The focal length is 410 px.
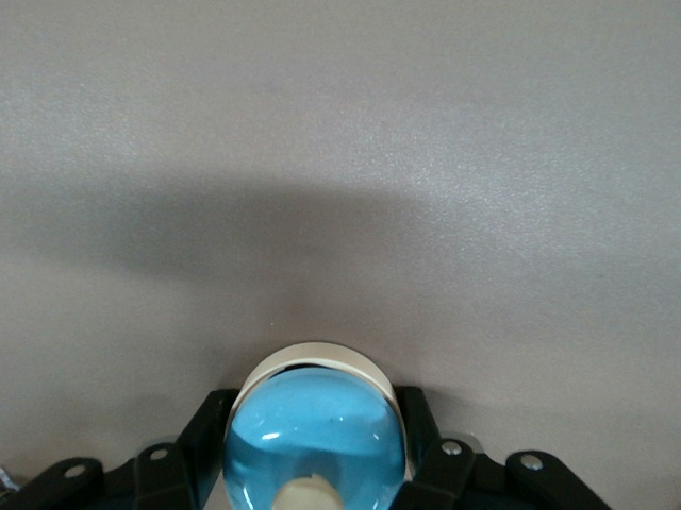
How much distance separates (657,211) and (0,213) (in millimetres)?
230

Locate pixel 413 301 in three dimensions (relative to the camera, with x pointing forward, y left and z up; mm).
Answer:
(146, -25, -16)

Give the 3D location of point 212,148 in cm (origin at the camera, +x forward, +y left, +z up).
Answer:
(14.1, 4.5, 3.7)

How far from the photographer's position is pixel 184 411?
153mm

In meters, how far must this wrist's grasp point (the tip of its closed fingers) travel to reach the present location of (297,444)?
0.045

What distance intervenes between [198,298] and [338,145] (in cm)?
7.4

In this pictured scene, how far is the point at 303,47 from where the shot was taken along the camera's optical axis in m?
0.136

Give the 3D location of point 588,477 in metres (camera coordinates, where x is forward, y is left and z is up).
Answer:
(0.152, -0.092, -0.082)

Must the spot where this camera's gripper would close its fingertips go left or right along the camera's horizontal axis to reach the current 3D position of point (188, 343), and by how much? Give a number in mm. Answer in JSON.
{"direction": "left", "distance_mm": 45}

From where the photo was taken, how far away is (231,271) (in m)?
0.146

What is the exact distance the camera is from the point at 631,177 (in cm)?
13.8

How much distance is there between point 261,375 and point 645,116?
6.08 inches

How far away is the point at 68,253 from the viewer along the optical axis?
0.147 meters

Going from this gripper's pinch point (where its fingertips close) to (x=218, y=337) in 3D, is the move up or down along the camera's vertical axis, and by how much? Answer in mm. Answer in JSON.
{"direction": "up", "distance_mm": 30}

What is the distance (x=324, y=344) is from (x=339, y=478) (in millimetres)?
44

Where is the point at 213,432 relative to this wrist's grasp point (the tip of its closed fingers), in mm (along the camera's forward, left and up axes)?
(-30, 31, 2)

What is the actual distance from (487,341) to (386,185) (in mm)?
66

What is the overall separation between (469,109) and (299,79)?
0.058 metres

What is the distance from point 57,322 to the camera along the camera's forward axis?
0.151 meters

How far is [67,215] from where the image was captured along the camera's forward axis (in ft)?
0.478

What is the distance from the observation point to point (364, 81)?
0.450ft

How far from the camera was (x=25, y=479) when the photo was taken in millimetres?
158
